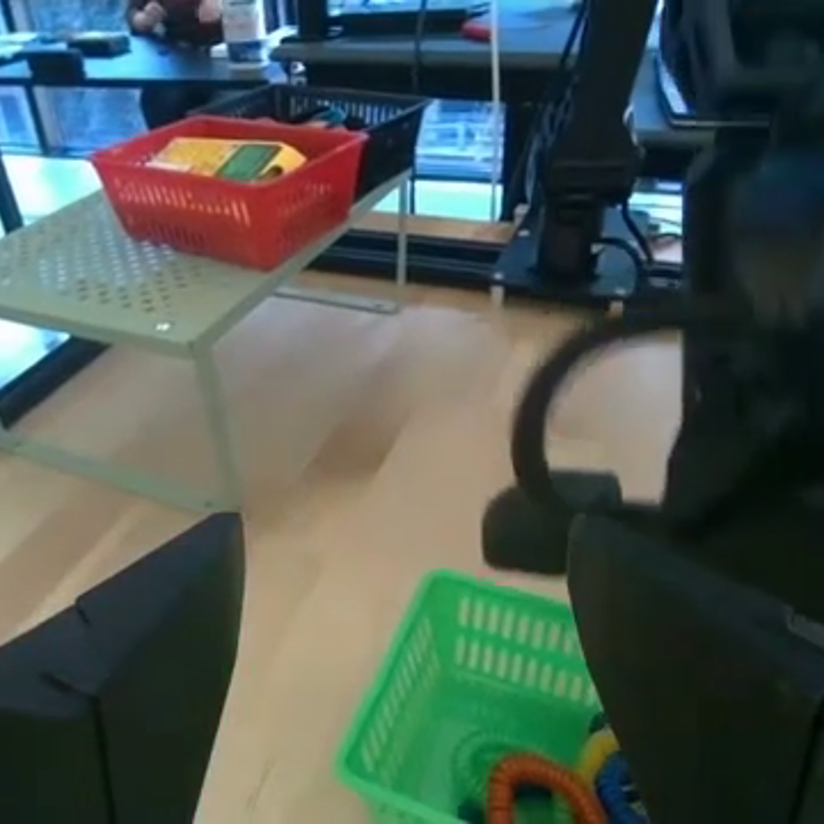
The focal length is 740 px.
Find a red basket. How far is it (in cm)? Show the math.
Position in the image: (234, 220)
Opposite edges: (101, 178), (352, 205)
Span in the image = sqrt((352 - 101)^2 + (205 - 178)^2) = 252 px
Real span ≈ 16.3 cm
Distance from the camera = focal length * real span / span in the image = 740 * 16.3 / 252 = 47.9 cm
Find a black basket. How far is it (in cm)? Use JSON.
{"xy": [392, 136], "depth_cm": 51.3}
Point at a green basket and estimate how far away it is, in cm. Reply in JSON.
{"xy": [479, 696], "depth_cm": 36.2}
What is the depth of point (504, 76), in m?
0.922
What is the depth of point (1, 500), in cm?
50.4
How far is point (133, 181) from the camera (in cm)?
46.5
